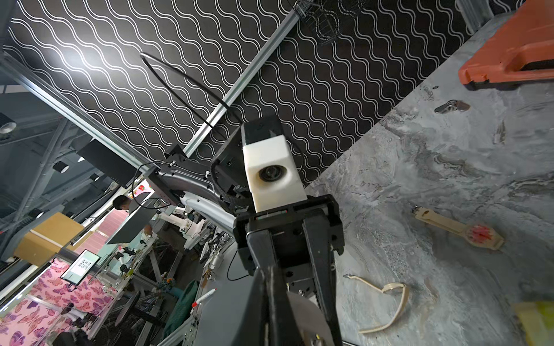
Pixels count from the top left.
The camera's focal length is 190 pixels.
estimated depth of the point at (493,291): 23.6cm.
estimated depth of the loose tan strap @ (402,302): 27.9cm.
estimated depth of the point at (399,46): 60.2cm.
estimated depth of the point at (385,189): 44.4cm.
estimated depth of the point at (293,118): 67.5cm.
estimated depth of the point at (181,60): 58.1cm.
